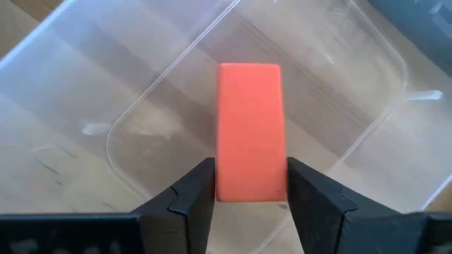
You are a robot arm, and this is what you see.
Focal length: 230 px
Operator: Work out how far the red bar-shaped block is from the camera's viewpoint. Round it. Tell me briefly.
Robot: That's 4 inches.
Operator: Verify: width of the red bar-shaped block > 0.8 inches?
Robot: Yes.
